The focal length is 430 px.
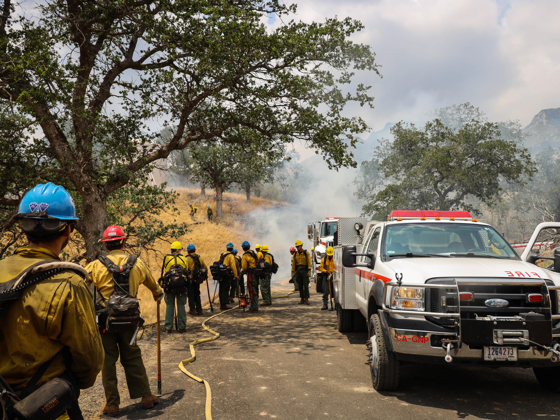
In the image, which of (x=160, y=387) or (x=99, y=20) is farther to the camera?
(x=99, y=20)

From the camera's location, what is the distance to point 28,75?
907 centimetres

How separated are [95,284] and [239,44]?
6952mm

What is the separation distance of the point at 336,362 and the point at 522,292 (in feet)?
10.5

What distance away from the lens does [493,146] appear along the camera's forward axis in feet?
98.6

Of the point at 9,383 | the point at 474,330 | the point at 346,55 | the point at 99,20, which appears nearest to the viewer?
the point at 9,383

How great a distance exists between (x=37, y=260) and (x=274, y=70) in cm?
966

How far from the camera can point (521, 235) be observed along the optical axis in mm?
64340

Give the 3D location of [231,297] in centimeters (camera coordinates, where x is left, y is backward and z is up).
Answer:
(175, -1561, -313)

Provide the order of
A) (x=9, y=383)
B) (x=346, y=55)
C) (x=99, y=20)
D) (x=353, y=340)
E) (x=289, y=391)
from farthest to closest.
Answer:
(x=346, y=55) → (x=99, y=20) → (x=353, y=340) → (x=289, y=391) → (x=9, y=383)

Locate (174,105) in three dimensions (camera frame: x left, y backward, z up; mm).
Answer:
(2937, -12226, 2915)

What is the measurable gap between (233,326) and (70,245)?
9880 millimetres

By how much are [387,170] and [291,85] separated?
88.0ft

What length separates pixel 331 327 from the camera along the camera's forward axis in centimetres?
1002

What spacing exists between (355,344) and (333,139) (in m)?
5.66

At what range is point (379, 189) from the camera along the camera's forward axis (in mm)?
71326

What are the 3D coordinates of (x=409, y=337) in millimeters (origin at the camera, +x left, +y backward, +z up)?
(-1372, -4570, -1353)

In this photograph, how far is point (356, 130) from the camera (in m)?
11.9

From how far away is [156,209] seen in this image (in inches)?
703

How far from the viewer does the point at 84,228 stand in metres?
10.8

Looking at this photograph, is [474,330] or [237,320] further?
[237,320]

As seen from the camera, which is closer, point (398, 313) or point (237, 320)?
point (398, 313)

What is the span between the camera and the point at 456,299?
4448 mm
